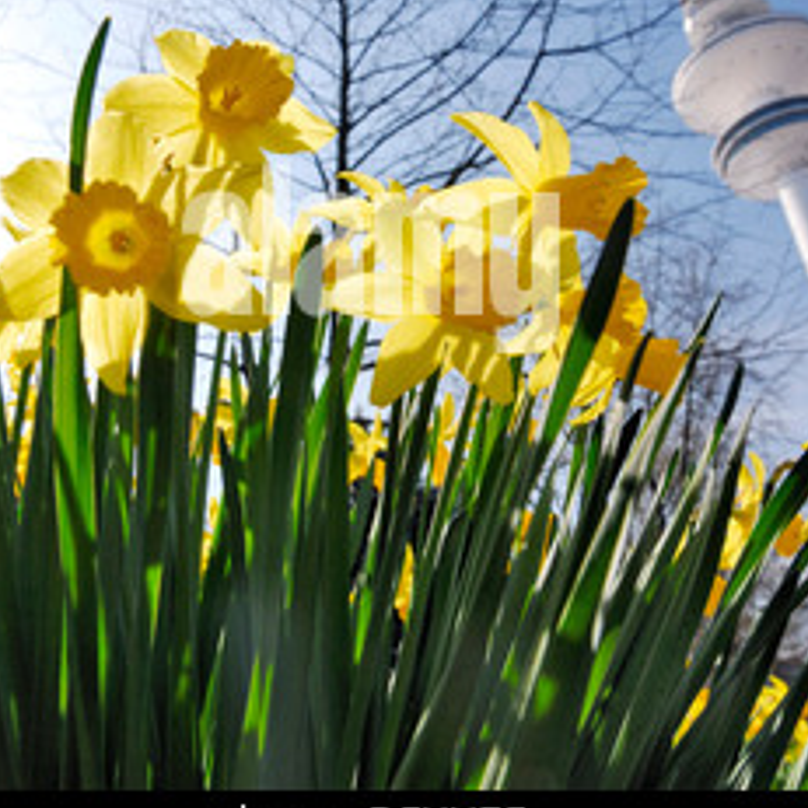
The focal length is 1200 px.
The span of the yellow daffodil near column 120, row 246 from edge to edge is 8.2 centimetres.
